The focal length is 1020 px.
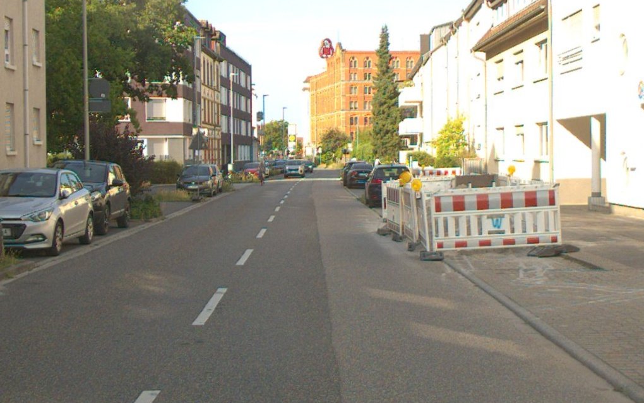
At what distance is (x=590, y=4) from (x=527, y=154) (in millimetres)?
10551

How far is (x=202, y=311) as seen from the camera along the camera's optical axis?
10.9 metres

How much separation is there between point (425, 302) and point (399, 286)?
148 centimetres

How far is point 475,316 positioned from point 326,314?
153 cm

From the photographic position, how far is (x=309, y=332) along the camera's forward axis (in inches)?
374

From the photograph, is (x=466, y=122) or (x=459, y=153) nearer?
(x=459, y=153)

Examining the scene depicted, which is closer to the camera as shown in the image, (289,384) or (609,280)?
(289,384)

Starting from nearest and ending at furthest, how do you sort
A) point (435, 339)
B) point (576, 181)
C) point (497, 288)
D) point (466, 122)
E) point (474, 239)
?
1. point (435, 339)
2. point (497, 288)
3. point (474, 239)
4. point (576, 181)
5. point (466, 122)

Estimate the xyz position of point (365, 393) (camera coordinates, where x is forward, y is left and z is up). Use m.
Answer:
(6.99, -0.30, -1.24)

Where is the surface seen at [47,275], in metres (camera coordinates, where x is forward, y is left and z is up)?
(14.93, 4.02, -1.03)

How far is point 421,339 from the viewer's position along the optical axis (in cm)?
918

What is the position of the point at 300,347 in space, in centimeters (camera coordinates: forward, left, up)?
(875, 18, -119)

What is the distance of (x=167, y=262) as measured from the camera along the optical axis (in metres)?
16.5

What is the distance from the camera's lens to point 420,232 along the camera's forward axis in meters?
19.1

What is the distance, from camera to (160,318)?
34.6ft

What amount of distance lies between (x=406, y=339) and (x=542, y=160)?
27844 millimetres

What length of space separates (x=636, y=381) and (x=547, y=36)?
94.8 feet

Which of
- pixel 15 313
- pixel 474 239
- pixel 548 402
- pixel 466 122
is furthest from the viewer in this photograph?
pixel 466 122

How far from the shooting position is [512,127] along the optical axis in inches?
1610

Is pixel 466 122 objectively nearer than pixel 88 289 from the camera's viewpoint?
No

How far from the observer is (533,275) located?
45.9ft

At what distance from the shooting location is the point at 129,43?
58812mm

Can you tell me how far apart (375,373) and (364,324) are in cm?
232
